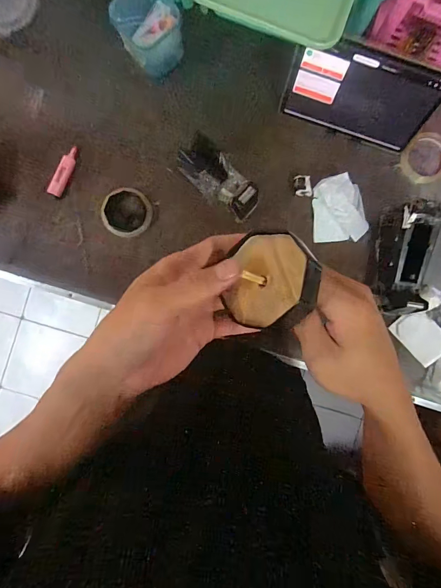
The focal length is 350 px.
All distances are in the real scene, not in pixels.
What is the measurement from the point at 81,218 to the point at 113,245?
0.265 feet

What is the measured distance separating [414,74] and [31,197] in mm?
698

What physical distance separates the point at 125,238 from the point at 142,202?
76 mm

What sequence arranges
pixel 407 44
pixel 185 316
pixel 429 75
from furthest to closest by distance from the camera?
pixel 407 44 > pixel 429 75 > pixel 185 316

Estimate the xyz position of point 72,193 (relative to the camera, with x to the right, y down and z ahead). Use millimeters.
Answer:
(-281, -193, 680)

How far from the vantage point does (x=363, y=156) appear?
65.4cm

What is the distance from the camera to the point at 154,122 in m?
0.660

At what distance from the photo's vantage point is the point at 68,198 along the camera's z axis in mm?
682

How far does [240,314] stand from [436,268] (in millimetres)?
595

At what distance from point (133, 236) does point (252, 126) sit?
31.3 centimetres

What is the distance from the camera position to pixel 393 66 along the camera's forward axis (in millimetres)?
516

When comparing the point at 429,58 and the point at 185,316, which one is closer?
the point at 185,316

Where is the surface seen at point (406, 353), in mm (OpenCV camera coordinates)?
(367, 116, 663)

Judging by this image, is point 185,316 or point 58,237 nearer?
point 185,316

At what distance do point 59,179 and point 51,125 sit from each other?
102 mm

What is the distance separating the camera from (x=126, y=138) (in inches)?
26.40

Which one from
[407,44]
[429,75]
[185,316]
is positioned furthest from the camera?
[407,44]

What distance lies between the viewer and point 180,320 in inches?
11.14

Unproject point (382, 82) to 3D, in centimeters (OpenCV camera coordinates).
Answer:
(26.3, -34.3, 53.8)

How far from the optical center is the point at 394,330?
665 millimetres

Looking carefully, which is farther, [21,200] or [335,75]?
[21,200]

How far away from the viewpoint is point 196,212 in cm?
67.5

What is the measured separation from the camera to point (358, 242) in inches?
26.24
